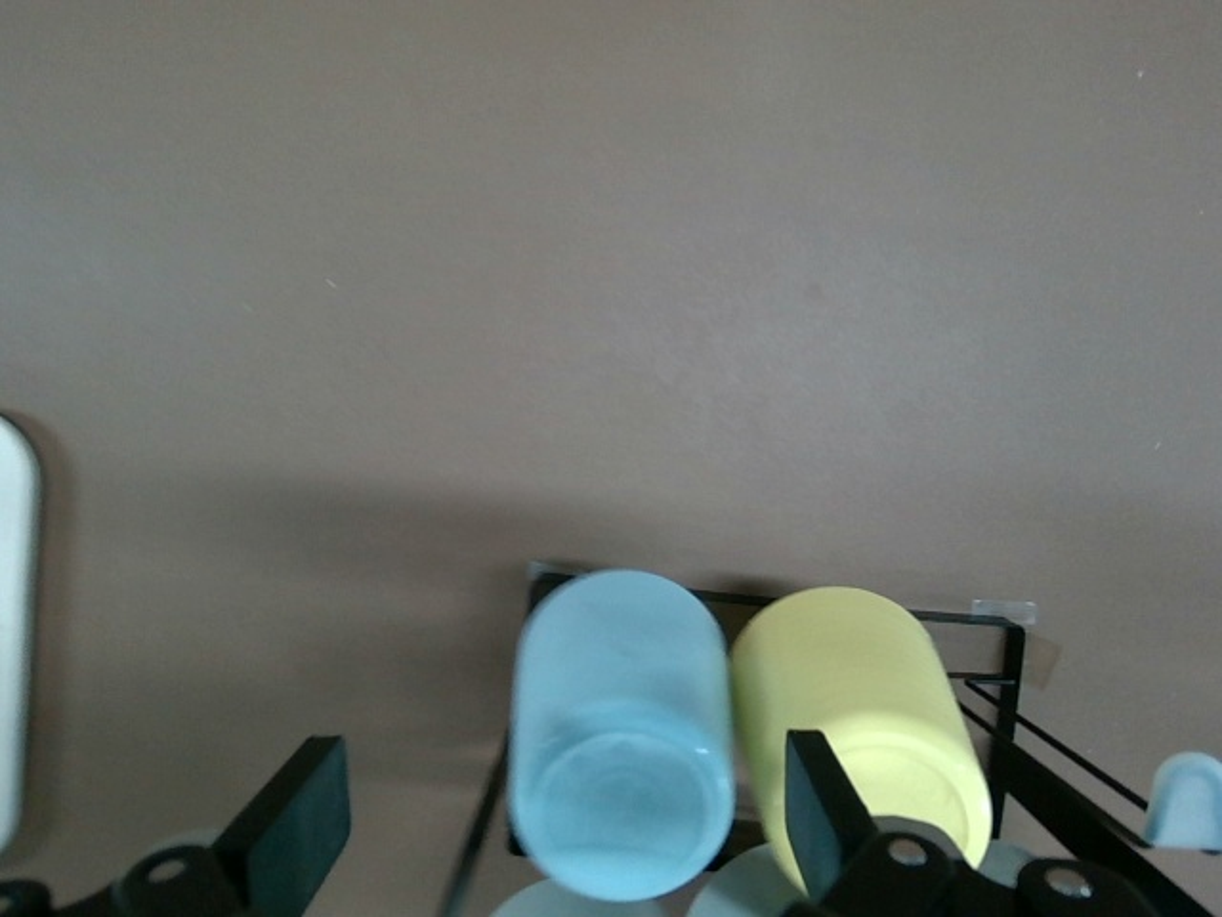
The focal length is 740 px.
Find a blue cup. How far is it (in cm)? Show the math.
Location: (625, 732)
Edge pixels: (510, 735), (732, 735)
Size in pixels = 732 - 510 = 222 px
Physical size ≈ 5.8 cm
Depth = focal length × physical size / size in pixels = 740 × 5.8 / 222 = 19.3 cm
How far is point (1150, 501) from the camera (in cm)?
34.7
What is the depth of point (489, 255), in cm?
33.6
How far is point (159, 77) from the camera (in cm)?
32.9
